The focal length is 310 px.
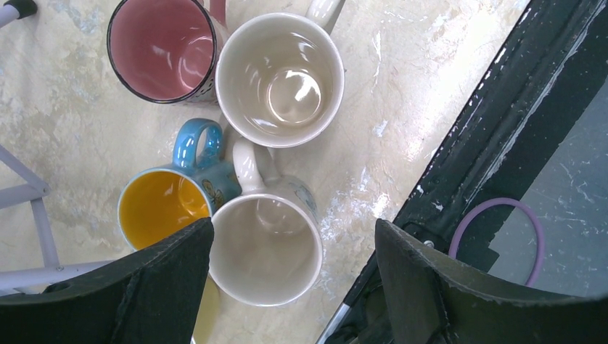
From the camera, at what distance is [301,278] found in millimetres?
256

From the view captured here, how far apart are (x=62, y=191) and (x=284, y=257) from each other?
0.298 metres

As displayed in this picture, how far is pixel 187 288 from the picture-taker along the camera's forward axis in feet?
0.382

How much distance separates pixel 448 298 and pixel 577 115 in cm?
38.1

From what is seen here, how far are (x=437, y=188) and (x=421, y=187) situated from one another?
0.060 ft

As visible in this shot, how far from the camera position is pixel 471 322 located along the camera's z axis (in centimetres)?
6.2

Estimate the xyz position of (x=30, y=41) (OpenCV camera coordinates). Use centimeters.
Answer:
(-31.5, -15.0, 36.5)

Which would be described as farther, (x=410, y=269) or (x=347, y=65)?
(x=347, y=65)

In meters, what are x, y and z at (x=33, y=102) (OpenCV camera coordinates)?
(-0.322, -0.083, 0.376)

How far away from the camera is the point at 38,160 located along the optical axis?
38.6 cm

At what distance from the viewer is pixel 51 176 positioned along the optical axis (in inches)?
15.30

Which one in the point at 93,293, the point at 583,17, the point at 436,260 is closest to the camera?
the point at 93,293

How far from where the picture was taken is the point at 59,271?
0.265 metres

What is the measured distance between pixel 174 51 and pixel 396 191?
28.8cm

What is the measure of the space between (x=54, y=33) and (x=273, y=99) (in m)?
0.263

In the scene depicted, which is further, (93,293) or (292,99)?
(292,99)

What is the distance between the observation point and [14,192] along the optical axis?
0.332 metres

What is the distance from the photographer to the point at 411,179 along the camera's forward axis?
0.361 metres

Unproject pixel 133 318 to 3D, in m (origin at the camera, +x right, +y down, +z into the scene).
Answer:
(-0.044, 0.038, 0.081)

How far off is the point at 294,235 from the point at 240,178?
14.6 cm

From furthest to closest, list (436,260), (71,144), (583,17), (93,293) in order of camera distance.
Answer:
(71,144) → (583,17) → (436,260) → (93,293)

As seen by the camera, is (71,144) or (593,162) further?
(71,144)

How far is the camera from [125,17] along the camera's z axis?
243mm
